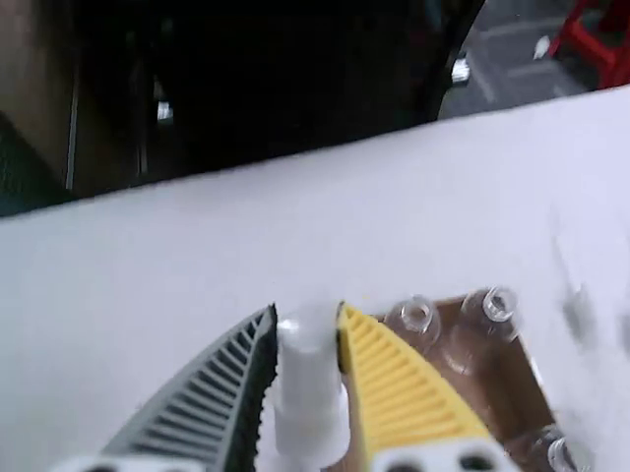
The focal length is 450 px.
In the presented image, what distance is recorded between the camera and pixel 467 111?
4.957ft

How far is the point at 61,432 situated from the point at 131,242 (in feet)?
0.533

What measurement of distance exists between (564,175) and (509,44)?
4.735 feet

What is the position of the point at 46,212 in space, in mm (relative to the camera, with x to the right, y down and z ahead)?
(-244, -17, 423)

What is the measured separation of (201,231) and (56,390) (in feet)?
0.570

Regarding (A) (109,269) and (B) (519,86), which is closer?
(A) (109,269)

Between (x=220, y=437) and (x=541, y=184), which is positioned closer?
(x=220, y=437)

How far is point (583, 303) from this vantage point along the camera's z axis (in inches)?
15.57

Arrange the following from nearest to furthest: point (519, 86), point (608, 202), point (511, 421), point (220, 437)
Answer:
point (220, 437) → point (511, 421) → point (608, 202) → point (519, 86)

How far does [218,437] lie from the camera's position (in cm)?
8.5

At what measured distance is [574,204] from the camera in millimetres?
438

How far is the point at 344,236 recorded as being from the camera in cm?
42.2

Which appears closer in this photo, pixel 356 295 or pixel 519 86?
pixel 356 295

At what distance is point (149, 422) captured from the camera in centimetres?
8.5

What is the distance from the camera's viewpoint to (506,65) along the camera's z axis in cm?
160.6

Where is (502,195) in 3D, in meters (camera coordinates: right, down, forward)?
(0.194, -0.036, 0.443)

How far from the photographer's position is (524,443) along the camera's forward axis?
30.5 cm

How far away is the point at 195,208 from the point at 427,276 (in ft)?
0.745

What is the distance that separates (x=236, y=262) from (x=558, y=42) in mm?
1717

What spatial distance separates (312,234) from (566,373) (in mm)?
243

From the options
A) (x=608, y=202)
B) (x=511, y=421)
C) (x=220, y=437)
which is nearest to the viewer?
(x=220, y=437)

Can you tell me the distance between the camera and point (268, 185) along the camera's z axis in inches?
17.47

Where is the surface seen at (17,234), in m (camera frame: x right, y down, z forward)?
(-0.265, 0.003, 0.413)
